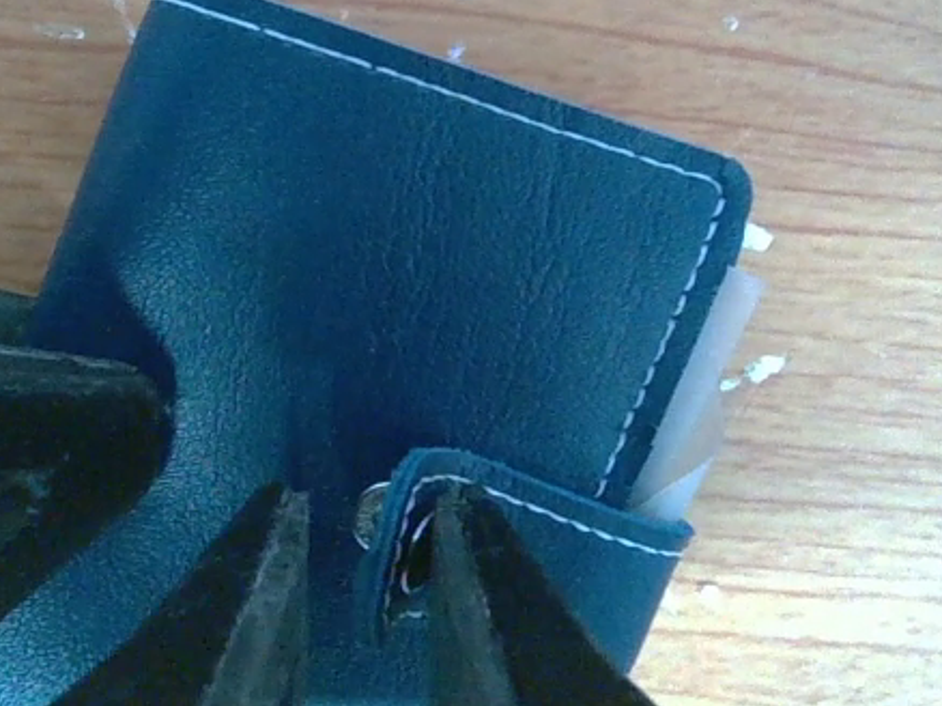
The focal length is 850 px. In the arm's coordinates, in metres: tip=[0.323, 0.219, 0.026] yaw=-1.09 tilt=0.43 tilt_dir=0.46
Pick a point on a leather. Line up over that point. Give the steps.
Leather: at (373, 252)
Spot straight below the gripper: (377, 519)
Gap right in the picture ≈ 0.000 m
Gap up in the picture ≈ 0.030 m
Picture right, in the arm's axes = (cos(yaw), sin(yaw)) = (cos(-1.09), sin(-1.09)) = (0.462, -0.887)
Picture up, in the arm's axes = (-sin(yaw), cos(yaw)) = (0.887, 0.462)
Move = gap right × picture right + gap up × picture up = 0.000 × (0.462, -0.887) + 0.030 × (0.887, 0.462) = (0.027, 0.014) m
Target = tip + move = (0.323, 0.219) + (0.027, 0.014) = (0.350, 0.233) m
Distance to move = √(0.027² + 0.014²) = 0.030 m
Lined up before the move (within 0.02 m)? 0.030 ≥ 0.02, so no
